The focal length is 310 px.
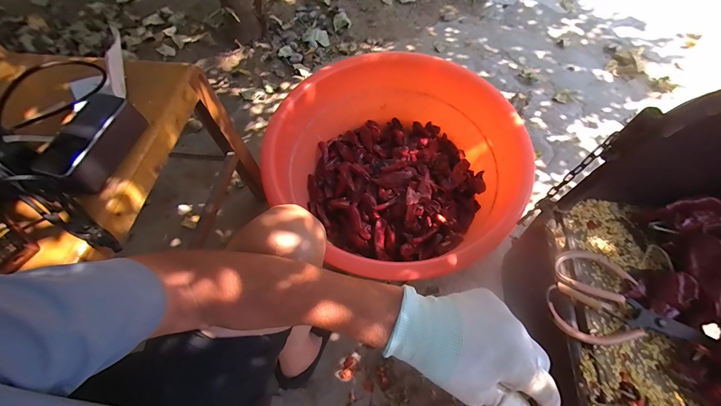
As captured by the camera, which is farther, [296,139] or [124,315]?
[296,139]

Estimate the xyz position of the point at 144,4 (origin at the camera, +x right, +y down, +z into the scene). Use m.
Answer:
(-0.918, -0.842, 1.306)

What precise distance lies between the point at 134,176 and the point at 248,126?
0.610 meters

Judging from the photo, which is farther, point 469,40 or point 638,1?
point 638,1

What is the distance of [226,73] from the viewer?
3.626ft

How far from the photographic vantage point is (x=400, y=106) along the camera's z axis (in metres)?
0.925

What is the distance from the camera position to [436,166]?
832mm

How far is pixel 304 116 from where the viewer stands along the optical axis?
810mm

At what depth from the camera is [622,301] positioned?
0.375m

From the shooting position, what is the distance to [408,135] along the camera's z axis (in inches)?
36.36

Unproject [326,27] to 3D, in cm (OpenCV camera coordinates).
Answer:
(-13.8, -70.5, 123.3)

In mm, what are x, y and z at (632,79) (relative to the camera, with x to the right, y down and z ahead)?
(992, -450, 1120)

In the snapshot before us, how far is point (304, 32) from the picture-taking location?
121.7 centimetres

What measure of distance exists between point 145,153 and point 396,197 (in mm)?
509

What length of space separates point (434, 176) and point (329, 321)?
61.2cm

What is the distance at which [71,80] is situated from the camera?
19.15 inches

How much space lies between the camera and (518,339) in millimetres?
231

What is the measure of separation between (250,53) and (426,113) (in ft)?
2.282

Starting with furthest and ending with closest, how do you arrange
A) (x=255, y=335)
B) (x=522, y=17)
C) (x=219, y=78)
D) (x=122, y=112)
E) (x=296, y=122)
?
(x=522, y=17)
(x=219, y=78)
(x=296, y=122)
(x=122, y=112)
(x=255, y=335)

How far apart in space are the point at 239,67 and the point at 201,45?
193 mm

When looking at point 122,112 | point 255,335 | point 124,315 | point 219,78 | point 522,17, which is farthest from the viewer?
point 522,17

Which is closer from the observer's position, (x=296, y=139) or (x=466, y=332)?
(x=466, y=332)

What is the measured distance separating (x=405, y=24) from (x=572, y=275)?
1211mm
